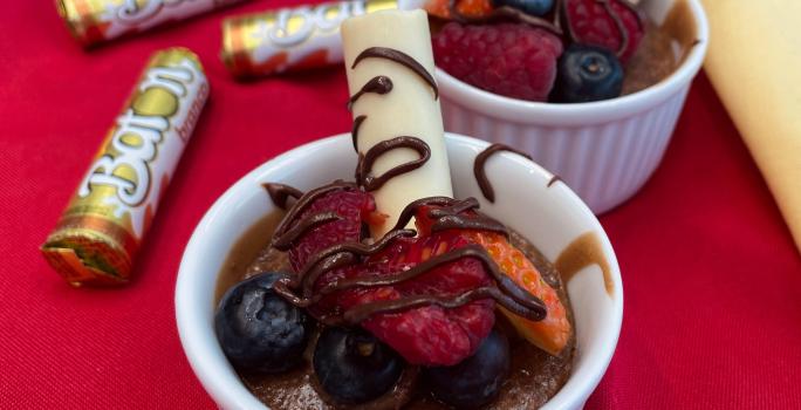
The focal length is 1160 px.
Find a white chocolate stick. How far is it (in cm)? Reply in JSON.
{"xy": [396, 107], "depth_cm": 23.2}
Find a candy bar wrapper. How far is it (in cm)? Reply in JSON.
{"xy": [130, 172], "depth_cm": 27.8}
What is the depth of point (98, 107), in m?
0.32
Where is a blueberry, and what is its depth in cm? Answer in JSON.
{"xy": [261, 327], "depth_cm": 20.9}
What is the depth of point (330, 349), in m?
0.20
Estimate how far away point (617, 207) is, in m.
0.30
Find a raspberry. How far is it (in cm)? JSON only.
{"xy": [428, 320], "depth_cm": 19.5}
